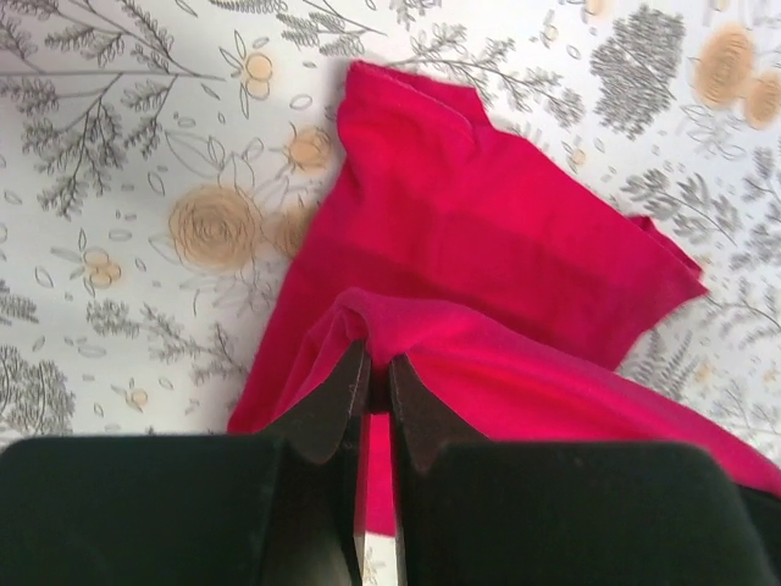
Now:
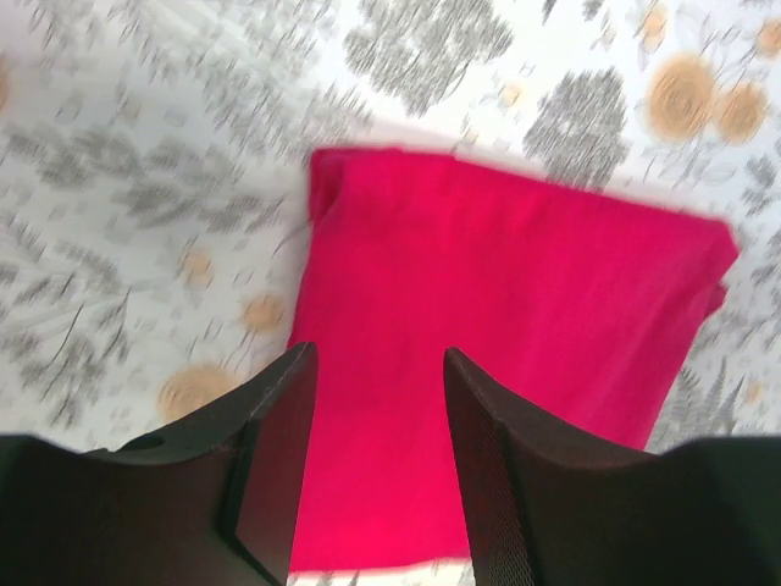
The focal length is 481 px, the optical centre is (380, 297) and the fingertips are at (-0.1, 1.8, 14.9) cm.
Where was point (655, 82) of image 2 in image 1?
[712, 41]
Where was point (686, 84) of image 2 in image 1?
[733, 54]
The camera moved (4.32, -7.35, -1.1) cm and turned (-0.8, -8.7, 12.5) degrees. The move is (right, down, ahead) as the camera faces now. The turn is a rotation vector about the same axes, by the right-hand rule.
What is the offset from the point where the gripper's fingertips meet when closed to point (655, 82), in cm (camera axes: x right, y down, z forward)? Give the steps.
Same point in image 1: (712, 41)
Lens distortion: small
With the camera's turn undone = (712, 41) rotated by (0.8, 8.7, -12.5) degrees = (760, -82)
Parallax in y = -82 - 82 = -164 px
Pixels from centre = -82 - 297 = -379 px
Depth = (focal length * move down - pixels from centre * move ahead) / parallax = (481 * (-7.35) - (-379) * (-1.1)) / (-164) = (-3535.35 - 416.9) / (-164) = -3952.25 / (-164) = 24.1 cm
Right of the camera: about 14.0 cm
Down from the camera: about -11.0 cm
From the fingertips = (right, down, depth) - fingertips = (14.0, -11.0, 24.1) - (-0.1, 1.8, 14.9) = (14.1, -12.8, 9.2) cm
Would the fingertips close on that exact spot? no
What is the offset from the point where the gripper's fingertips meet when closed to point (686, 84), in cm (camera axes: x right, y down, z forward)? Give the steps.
Same point in image 1: (733, 54)
Lens distortion: small
With the camera's turn undone = (733, 54) rotated by (0.8, 8.7, -12.5) degrees = (789, -76)
Parallax in y = -76 - 84 = -160 px
Pixels from centre = -76 - 297 = -373 px
Depth = (focal length * move down - pixels from centre * move ahead) / parallax = (481 * (-7.35) - (-373) * (-1.1)) / (-160) = (-3535.35 - 410.3) / (-160) = -3945.65 / (-160) = 24.7 cm
Right of the camera: about 16.0 cm
Down from the camera: about -11.1 cm
From the fingertips = (right, down, depth) - fingertips = (16.0, -11.1, 24.7) - (-0.1, 1.8, 14.9) = (16.1, -12.9, 9.8) cm
Would the fingertips close on that exact spot? no
